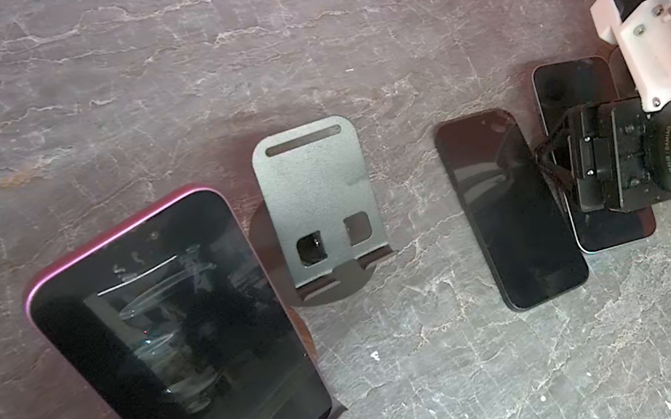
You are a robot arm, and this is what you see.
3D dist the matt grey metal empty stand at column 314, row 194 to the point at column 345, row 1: 0.228 metres.
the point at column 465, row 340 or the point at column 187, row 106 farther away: The point at column 187, row 106.
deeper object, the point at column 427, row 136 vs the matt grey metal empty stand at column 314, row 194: The point at column 427, row 136.
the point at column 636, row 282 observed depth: 0.337 metres.
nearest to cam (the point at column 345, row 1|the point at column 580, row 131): The point at column 580, row 131.
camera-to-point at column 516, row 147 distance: 0.372 metres.
